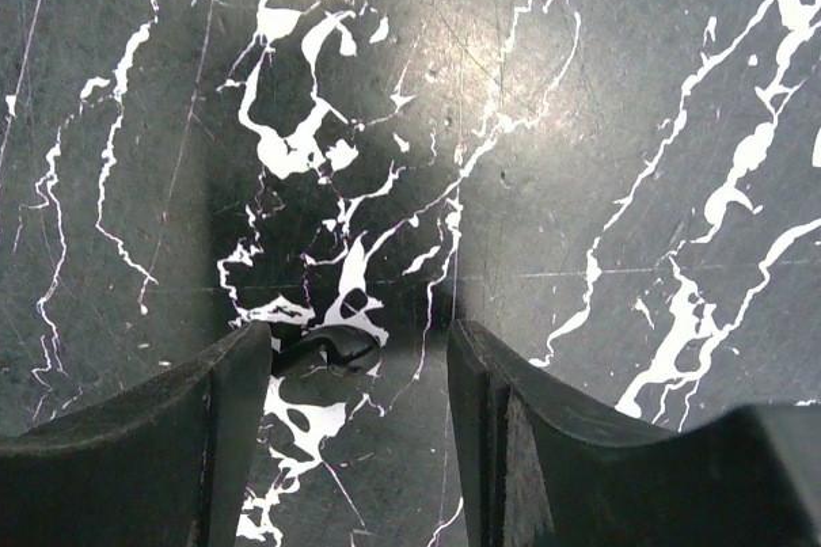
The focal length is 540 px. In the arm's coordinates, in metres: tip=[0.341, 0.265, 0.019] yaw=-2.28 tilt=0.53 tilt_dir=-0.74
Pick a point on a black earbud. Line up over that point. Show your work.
Black earbud: pixel (322, 345)
Going straight down, the gripper lands at: (358, 323)
Gap right in the image ≈ -0.010 m
Gap up in the image ≈ -0.007 m
Image right, in the arm's axes = (cos(yaw), sin(yaw)) = (cos(-2.28), sin(-2.28)) = (-0.651, -0.759)
Image up, in the arm's axes = (-sin(yaw), cos(yaw)) = (0.759, -0.651)
Move = gap right * image right + gap up * image up = -0.010 * (-0.651, -0.759) + (-0.007) * (0.759, -0.651) = (0.001, 0.012) m
Target = tip + move = (0.341, 0.265) + (0.001, 0.012) = (0.342, 0.277) m
Length of the move = sqrt(0.001^2 + 0.012^2) = 0.012 m
Lined up before the move (within 0.02 m)? 0.012 < 0.02, so yes
